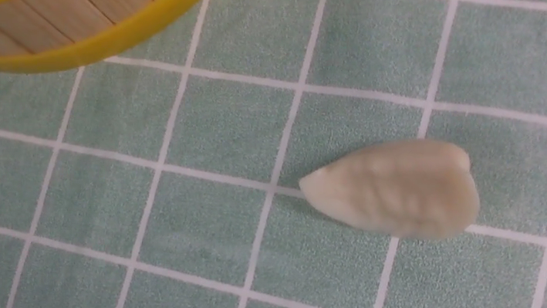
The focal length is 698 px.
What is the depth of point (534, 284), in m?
0.227
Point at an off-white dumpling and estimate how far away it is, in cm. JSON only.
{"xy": [392, 188], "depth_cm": 22.8}
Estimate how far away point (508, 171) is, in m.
0.236
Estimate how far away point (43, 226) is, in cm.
29.1
